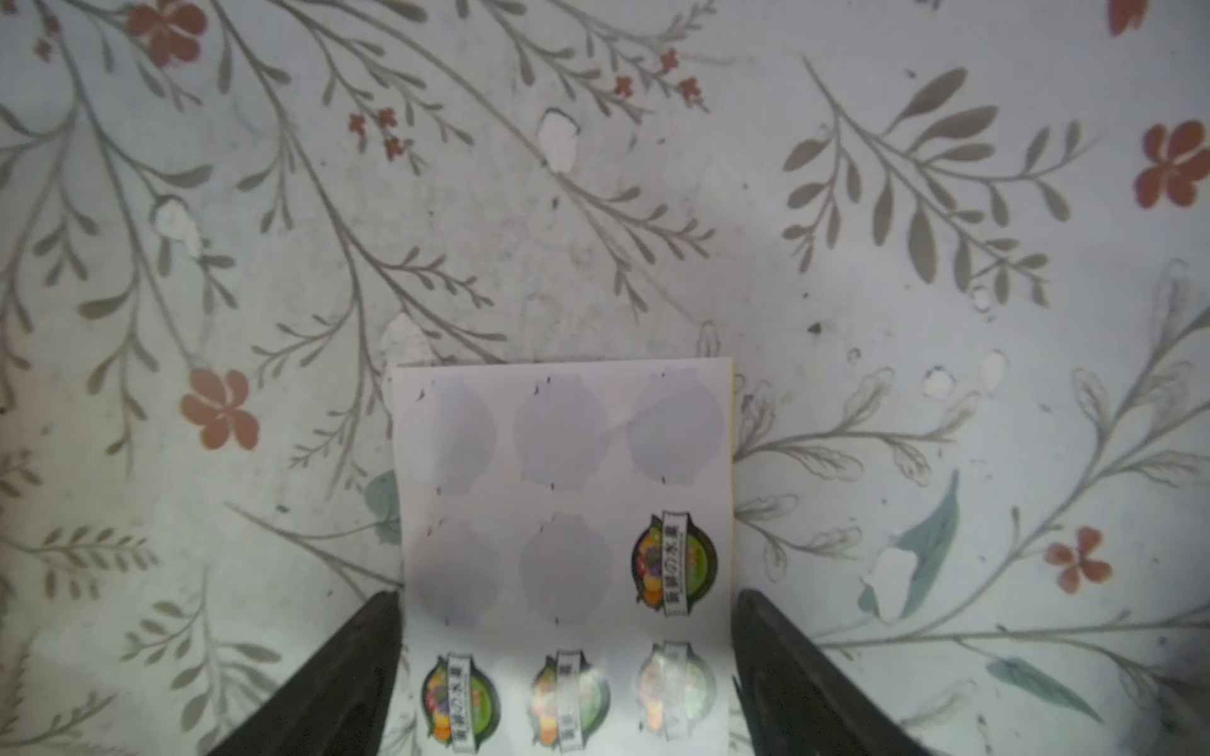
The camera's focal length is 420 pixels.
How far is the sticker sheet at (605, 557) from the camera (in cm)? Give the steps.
Actual span ≈ 7.3 cm
Edge pixels: (403, 557), (730, 557)
Apparent span = 730 - 403 = 327 px
Depth = focal length · actual span / apparent span = 420 · 7.3 / 327 = 9.4 cm
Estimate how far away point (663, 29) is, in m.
0.083
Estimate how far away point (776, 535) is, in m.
0.092
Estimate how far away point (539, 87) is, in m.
0.085
